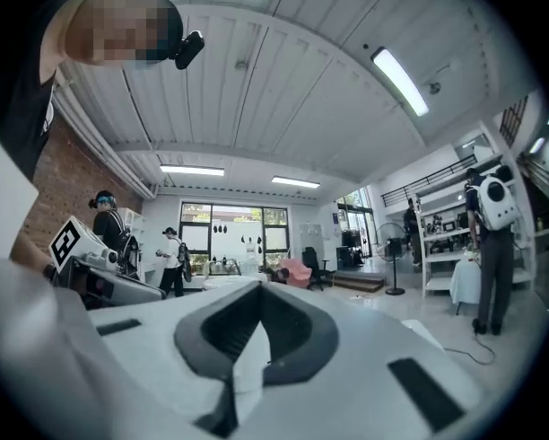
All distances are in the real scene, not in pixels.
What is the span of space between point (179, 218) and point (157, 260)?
4.375 ft

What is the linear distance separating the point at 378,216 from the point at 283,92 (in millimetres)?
5722

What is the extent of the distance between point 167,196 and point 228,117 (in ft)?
10.240

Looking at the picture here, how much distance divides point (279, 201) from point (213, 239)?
7.911ft

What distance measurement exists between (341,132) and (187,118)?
239.0cm

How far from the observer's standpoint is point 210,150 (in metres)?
2.000

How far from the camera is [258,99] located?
134.7 centimetres

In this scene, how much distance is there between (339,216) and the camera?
520.6 centimetres

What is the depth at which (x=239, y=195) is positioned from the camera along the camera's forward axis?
13.168ft

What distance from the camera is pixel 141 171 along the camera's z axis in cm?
224.8

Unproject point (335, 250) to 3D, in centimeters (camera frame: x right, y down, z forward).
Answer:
(209.7, 105.3, 440.4)

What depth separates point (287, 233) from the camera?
4721mm

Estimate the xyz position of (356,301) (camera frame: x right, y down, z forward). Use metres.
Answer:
(1.550, 1.507, 2.143)

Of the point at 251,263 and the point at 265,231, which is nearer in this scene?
the point at 251,263

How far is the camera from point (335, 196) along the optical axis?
13.623ft

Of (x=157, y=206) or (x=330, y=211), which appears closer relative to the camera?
(x=157, y=206)

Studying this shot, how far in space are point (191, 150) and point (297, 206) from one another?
12.099 ft

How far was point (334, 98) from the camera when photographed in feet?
4.382

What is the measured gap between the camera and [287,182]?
2848 mm

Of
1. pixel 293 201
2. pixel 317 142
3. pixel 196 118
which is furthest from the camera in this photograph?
pixel 293 201

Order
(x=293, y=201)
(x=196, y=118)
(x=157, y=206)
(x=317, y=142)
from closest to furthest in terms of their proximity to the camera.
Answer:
(x=196, y=118) < (x=317, y=142) < (x=157, y=206) < (x=293, y=201)

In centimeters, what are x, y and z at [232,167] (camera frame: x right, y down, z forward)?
(-90.6, -115.6, 277.3)

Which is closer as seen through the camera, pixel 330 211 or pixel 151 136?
pixel 151 136
